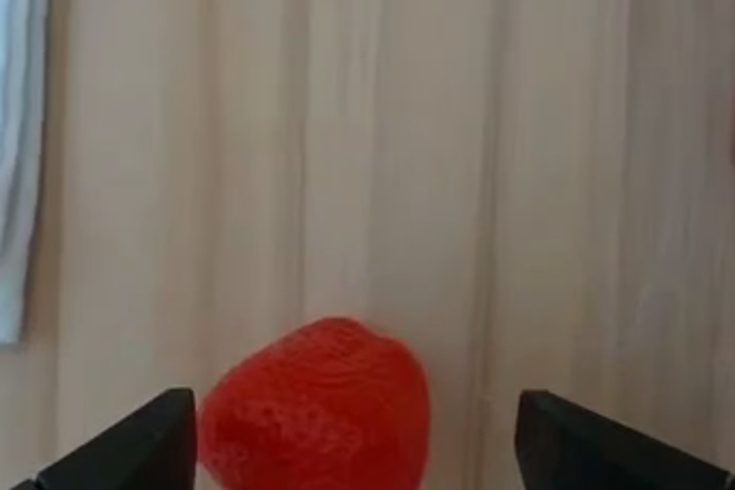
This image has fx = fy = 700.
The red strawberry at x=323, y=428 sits 7 mm from the gripper's fingertips.
